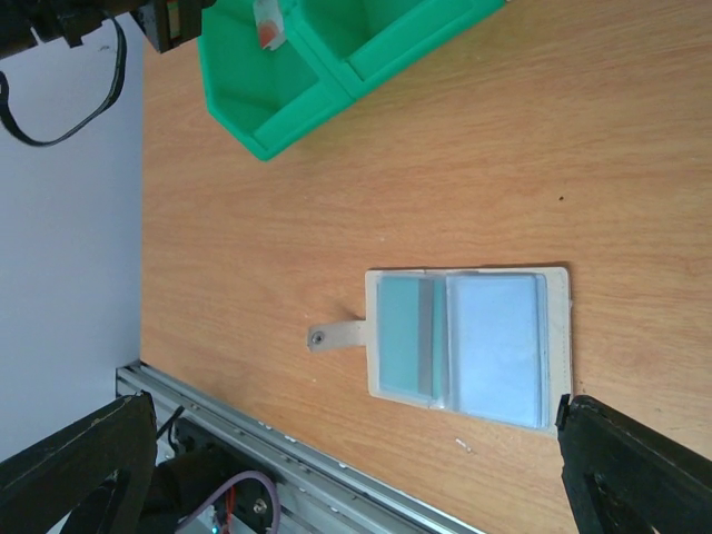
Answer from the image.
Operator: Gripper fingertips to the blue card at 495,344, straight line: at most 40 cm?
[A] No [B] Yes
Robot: [B]
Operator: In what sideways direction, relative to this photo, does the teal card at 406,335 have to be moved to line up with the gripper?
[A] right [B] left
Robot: [B]
